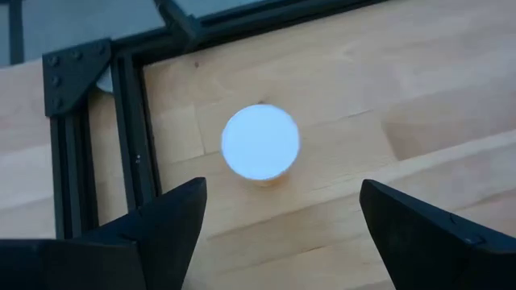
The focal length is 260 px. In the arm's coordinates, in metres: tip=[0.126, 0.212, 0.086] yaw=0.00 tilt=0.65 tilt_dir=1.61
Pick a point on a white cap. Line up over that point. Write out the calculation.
White cap: pixel (260, 145)
Going straight down, the gripper lands at: (278, 209)
Gap right in the image ≈ -0.010 m
Gap up in the image ≈ 0.032 m
Image right, in the arm's axes = (cos(yaw), sin(yaw)) = (cos(0.00), sin(0.00)) = (1.000, 0.000)
Image up, in the arm's axes = (-sin(yaw), cos(yaw)) = (0.000, 1.000)
Move = gap right · image right + gap up · image up = -0.010 · (1.000, 0.000) + 0.032 · (0.000, 1.000) = (-0.010, 0.032) m
Target = tip + move = (0.126, 0.212) + (-0.010, 0.032) = (0.116, 0.244) m
Distance to move = √((-0.010)² + 0.032²) = 0.034 m
Already lined up (within 0.02 m)? 0.034 ≥ 0.02, so no
